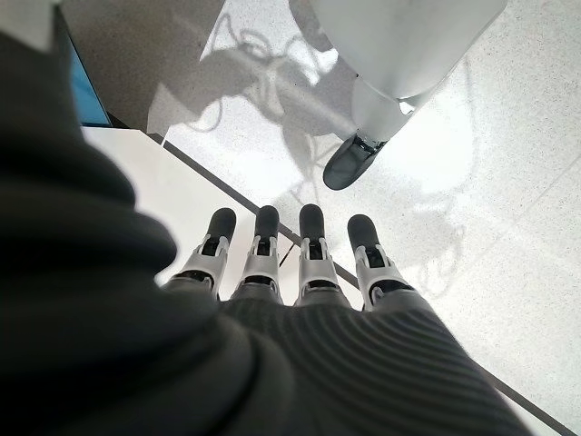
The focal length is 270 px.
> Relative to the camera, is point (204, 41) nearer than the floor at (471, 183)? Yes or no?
No.
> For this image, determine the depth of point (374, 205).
Roughly 51.4cm.
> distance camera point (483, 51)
Roughly 41.9cm.
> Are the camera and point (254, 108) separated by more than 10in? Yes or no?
Yes.
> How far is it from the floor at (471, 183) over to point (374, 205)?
Roughly 15.9cm.
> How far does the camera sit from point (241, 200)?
Roughly 56.5cm.
